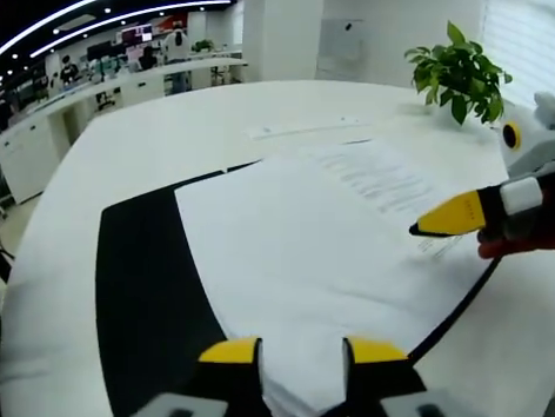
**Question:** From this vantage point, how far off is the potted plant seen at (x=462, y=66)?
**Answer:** 550mm

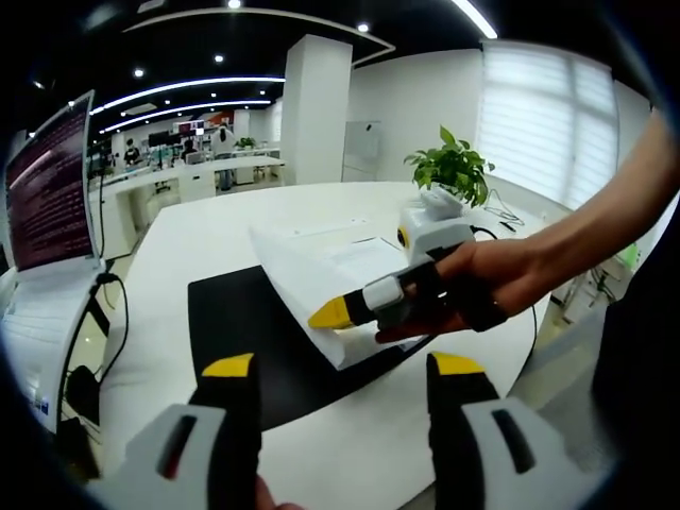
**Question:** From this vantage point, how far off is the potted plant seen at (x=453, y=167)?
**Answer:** 823mm

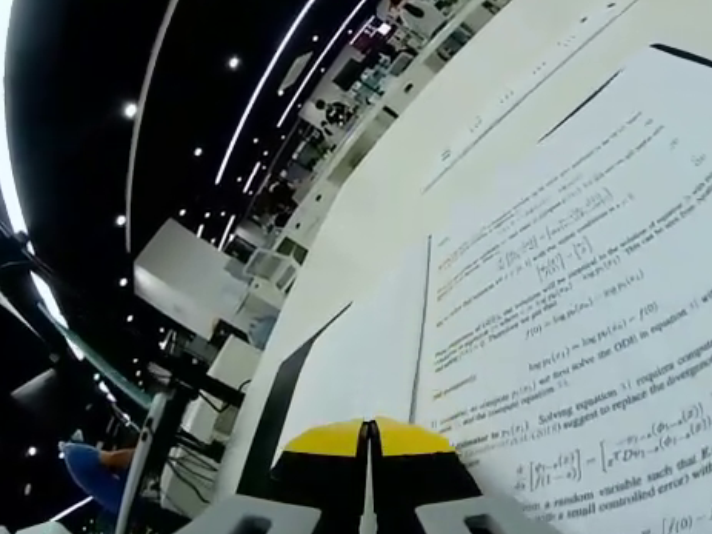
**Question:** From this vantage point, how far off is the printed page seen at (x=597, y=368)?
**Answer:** 75mm

